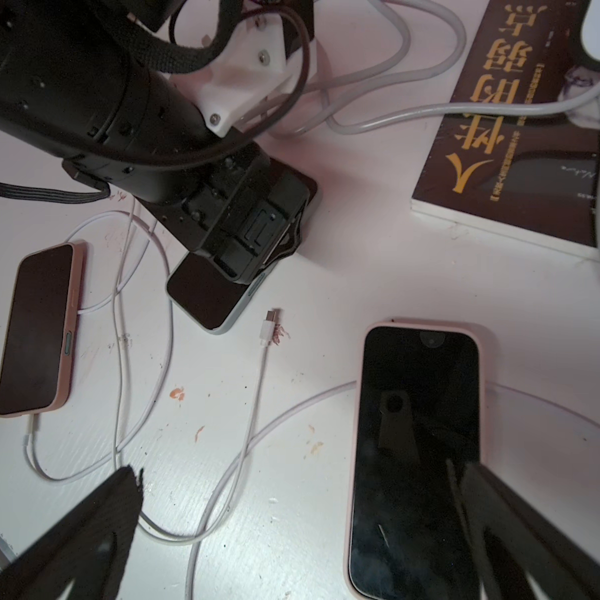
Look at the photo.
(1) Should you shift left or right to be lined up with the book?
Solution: right
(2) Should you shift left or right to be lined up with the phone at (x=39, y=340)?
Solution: left
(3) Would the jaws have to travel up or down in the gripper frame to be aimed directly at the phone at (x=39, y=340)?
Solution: down
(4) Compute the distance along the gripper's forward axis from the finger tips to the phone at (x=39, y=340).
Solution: approximately 192 millimetres
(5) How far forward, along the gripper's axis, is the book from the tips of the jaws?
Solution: approximately 188 millimetres
